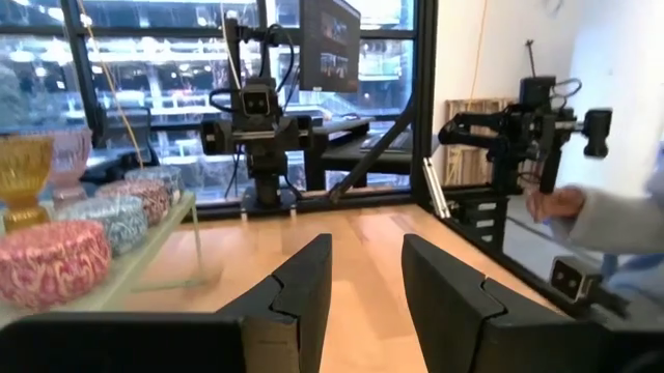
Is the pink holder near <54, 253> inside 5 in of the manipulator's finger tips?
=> no
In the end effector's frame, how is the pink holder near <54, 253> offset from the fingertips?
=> left: 7.1 in, down: 2.0 in, forward: 3.1 in
